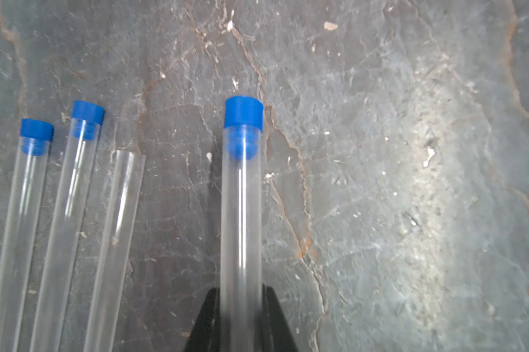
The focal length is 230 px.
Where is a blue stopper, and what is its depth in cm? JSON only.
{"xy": [35, 133], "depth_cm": 14.5}
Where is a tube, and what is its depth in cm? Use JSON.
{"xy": [130, 163], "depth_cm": 13.4}
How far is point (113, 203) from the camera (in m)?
0.138
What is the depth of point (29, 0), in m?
0.176
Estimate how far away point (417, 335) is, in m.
0.095
